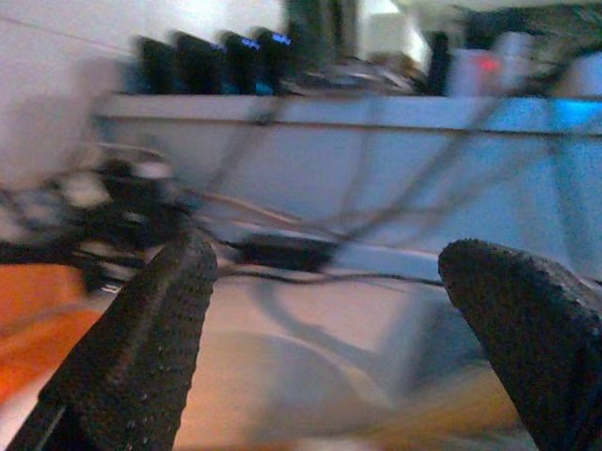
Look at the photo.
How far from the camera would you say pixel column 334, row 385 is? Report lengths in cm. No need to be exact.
Approximately 30 cm.

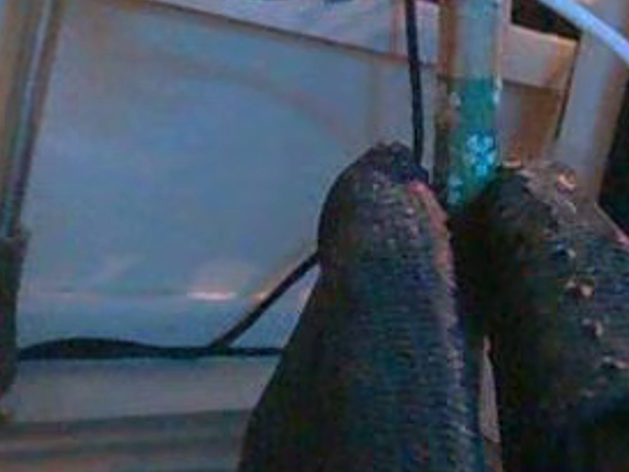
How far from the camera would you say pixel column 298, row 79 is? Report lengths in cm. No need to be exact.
Approximately 51 cm.

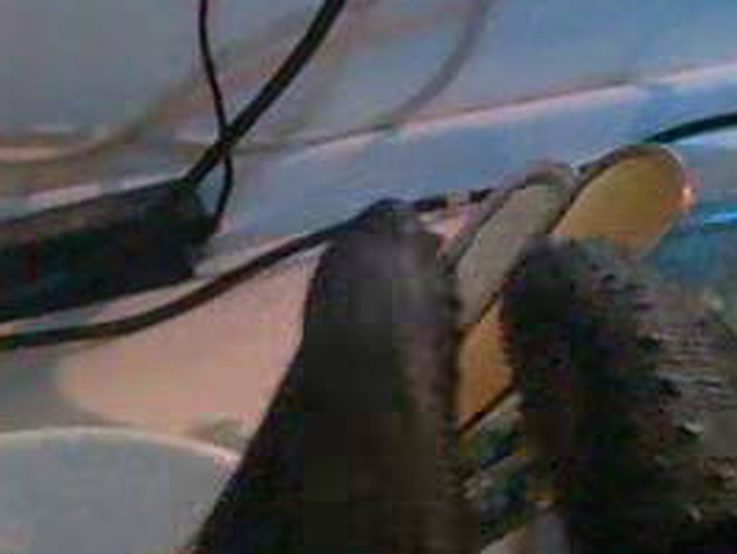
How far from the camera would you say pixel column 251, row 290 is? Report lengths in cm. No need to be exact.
Approximately 44 cm.

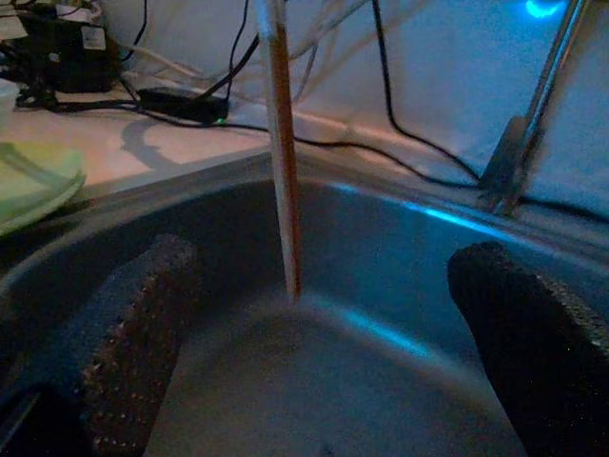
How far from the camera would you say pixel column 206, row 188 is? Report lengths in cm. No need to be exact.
Approximately 36 cm.

